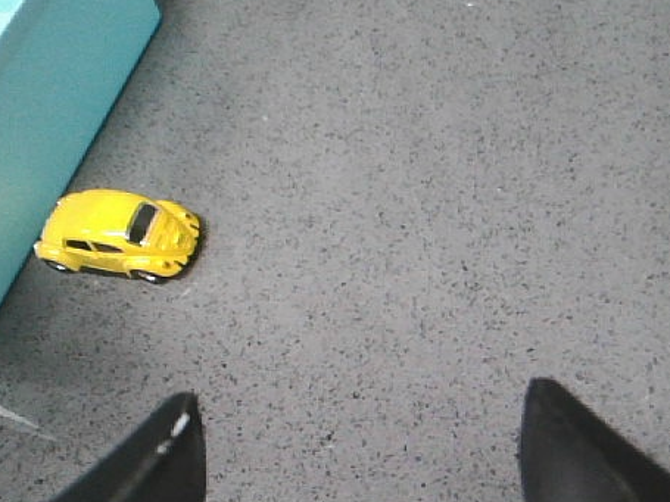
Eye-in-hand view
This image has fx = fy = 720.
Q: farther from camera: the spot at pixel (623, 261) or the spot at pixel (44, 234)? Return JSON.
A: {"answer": "spot at pixel (44, 234)"}
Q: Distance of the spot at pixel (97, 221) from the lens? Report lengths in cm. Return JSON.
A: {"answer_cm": 41.6}
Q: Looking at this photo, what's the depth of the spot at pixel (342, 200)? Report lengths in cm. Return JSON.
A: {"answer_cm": 41.6}
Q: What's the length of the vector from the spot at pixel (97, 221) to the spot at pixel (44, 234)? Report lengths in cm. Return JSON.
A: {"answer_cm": 4.9}
